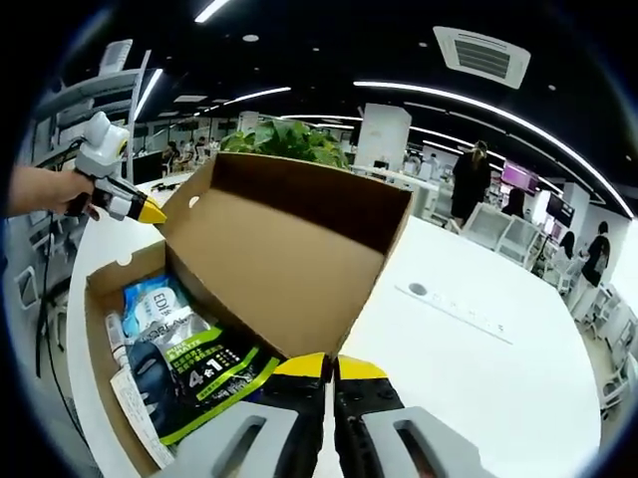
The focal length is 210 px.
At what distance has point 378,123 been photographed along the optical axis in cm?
470.9

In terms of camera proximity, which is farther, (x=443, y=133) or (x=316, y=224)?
(x=443, y=133)

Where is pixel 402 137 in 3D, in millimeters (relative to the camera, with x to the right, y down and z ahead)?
(1975, -3155, 4772)

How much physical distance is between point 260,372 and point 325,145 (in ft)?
1.837

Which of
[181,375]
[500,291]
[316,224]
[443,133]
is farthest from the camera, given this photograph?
[443,133]

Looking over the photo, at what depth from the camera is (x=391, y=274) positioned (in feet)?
1.455

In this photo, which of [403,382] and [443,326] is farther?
[443,326]

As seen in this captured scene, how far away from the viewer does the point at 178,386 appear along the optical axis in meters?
0.109

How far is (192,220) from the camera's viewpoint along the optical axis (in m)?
0.253

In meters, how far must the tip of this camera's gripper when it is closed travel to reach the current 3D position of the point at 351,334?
0.167

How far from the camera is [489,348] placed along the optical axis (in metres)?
0.268

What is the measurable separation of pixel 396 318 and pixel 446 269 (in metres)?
0.282

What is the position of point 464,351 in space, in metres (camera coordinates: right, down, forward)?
(0.220, 0.155, 0.265)

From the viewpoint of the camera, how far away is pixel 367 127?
483.1cm

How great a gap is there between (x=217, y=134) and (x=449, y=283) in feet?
22.628

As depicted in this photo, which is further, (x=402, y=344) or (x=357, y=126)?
(x=357, y=126)

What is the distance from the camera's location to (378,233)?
0.199 meters

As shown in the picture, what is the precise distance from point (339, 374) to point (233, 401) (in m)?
0.090

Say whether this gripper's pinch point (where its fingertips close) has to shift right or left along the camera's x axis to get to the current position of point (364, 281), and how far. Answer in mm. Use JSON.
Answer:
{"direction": "right", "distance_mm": 20}

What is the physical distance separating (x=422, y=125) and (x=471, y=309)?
6495 millimetres

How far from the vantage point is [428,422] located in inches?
1.78

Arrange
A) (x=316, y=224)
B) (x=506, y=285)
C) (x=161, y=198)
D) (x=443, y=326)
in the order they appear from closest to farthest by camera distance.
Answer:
(x=316, y=224) < (x=443, y=326) < (x=506, y=285) < (x=161, y=198)

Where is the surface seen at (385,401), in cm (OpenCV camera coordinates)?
(2.1, 5.4, 6.2)

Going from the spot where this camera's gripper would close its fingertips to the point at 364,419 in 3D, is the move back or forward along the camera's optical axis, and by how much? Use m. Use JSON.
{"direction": "back", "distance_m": 0.075}

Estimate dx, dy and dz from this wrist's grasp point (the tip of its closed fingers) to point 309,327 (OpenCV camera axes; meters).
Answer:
(-0.027, 0.003, 0.036)

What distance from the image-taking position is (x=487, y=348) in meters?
0.269

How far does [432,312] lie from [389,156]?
5545 millimetres
